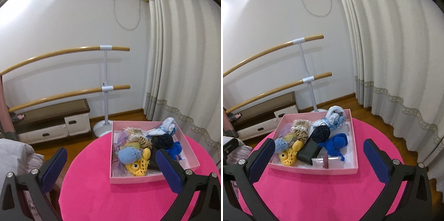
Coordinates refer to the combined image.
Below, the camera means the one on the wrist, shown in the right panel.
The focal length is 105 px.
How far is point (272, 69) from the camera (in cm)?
122.4
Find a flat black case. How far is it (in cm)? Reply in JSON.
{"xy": [308, 150], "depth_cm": 29.5}
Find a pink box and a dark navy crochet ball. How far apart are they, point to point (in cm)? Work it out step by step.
Pink box: pixel (314, 170), depth ≈ 22.8 cm
Dark navy crochet ball: pixel (321, 133), depth ≈ 29.8 cm
Offset across the image ≈ 8.3 cm
Depth offset = 29.8 - 22.8 = 7.0 cm
Total distance = √(offset across the image² + depth offset²) = √(8.3² + 7.0²) = 10.9 cm
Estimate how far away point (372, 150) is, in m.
0.086
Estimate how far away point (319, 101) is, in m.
1.743
